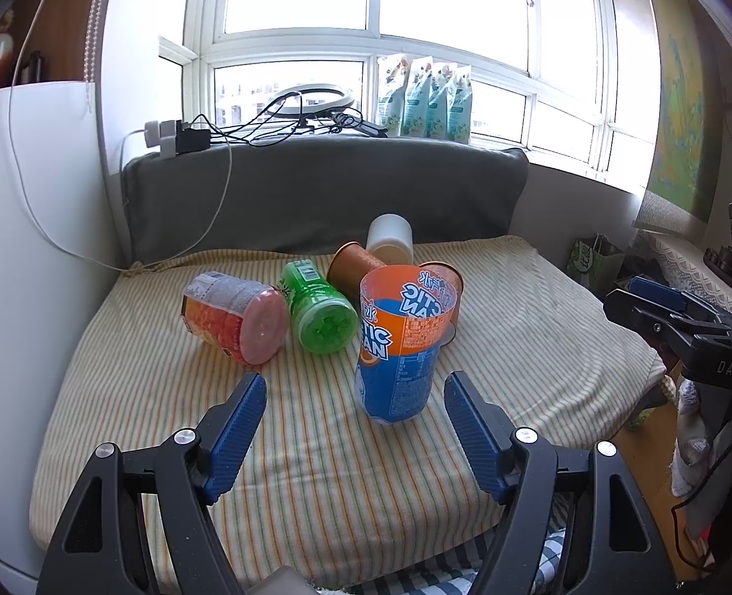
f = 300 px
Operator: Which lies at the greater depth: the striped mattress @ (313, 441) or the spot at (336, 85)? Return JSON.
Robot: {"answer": "spot at (336, 85)"}
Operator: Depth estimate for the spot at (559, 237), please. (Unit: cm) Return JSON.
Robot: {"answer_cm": 70.8}
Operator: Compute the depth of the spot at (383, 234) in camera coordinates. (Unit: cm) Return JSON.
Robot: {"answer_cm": 42.0}
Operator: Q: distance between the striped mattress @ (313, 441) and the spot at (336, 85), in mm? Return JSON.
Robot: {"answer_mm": 886}
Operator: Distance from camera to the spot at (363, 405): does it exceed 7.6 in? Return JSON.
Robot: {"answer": true}
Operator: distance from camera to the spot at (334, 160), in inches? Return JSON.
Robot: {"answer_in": 18.7}
